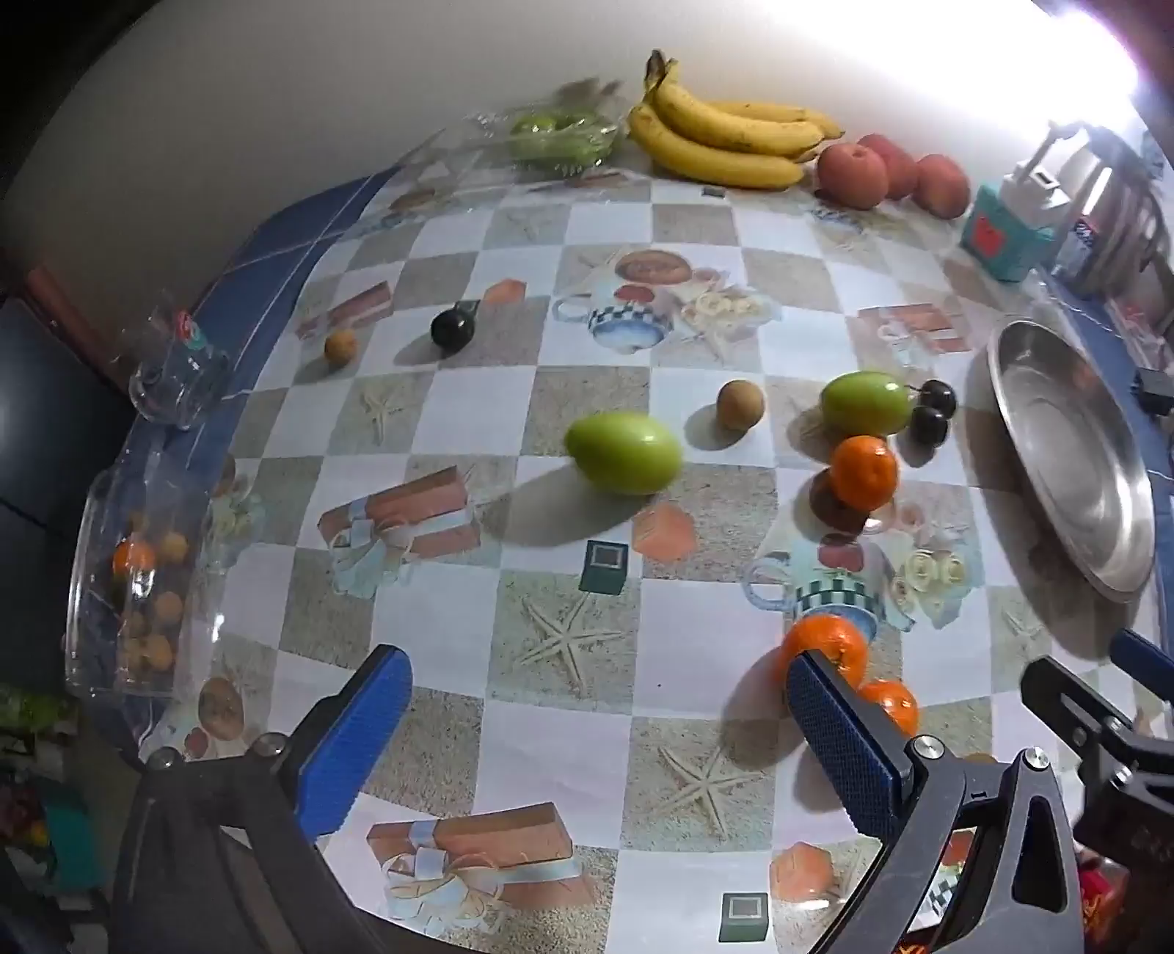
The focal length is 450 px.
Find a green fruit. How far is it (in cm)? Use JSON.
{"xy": [625, 452], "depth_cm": 18.0}
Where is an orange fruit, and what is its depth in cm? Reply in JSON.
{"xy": [862, 475], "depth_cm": 17.4}
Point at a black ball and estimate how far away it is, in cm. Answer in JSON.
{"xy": [454, 326], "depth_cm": 25.5}
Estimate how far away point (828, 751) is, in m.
0.08
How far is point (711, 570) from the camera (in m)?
0.19
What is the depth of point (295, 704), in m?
0.19
